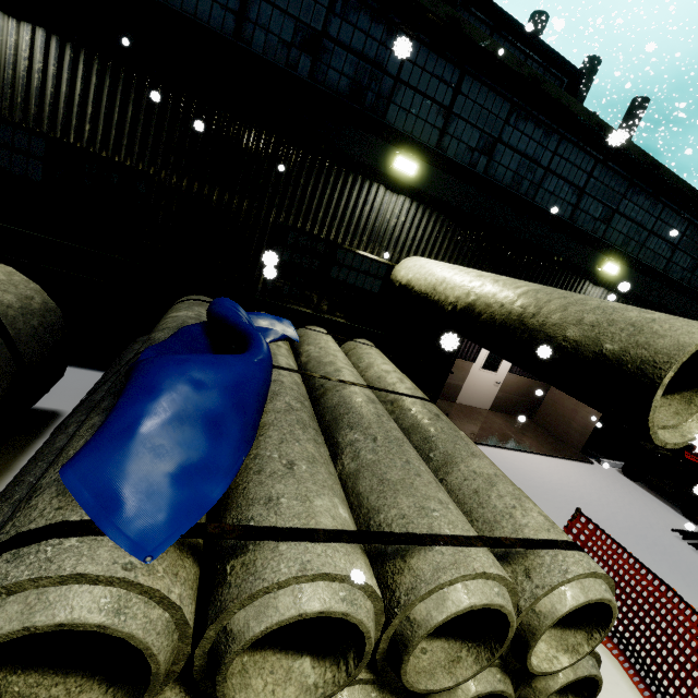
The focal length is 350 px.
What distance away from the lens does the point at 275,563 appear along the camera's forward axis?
6.08ft

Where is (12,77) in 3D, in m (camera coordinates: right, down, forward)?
(-4.68, -3.77, 4.85)

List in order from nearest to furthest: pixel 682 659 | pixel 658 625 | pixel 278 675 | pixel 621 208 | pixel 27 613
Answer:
1. pixel 27 613
2. pixel 278 675
3. pixel 658 625
4. pixel 682 659
5. pixel 621 208

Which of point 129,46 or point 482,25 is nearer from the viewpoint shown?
point 129,46

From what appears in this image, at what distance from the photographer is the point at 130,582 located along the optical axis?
59.7 inches

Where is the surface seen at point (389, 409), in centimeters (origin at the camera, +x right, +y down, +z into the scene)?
(59, 87, 500)

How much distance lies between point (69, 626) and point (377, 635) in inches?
64.4

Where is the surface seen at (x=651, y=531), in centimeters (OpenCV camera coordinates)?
(684, 413, 788)

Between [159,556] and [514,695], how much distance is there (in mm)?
3013

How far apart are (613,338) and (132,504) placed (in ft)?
12.3

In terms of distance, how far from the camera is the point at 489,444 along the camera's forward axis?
30.5 feet

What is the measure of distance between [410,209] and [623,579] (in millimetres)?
6633

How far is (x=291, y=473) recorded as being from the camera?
250 centimetres

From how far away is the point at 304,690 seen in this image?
2062mm

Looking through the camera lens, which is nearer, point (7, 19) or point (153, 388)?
point (153, 388)

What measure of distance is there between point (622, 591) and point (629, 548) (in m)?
3.49

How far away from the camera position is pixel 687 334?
8.86 feet

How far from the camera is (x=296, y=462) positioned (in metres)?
2.63

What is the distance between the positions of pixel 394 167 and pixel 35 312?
595 cm

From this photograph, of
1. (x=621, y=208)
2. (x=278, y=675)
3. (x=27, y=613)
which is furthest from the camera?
(x=621, y=208)

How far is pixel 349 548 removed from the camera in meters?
2.10

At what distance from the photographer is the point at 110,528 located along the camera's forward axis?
1.62 m

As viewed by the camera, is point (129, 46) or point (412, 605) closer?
point (412, 605)
